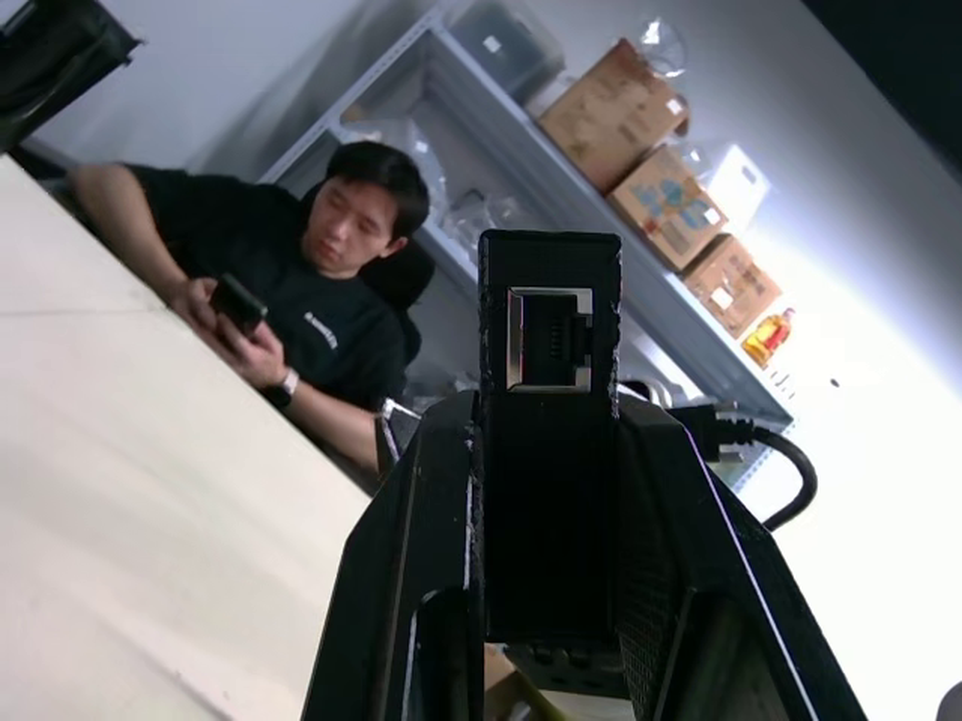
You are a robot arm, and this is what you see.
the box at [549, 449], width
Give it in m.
0.019 m

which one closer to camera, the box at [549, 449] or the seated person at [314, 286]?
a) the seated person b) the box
b

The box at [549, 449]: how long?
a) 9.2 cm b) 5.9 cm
b

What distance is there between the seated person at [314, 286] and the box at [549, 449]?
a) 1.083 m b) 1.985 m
a

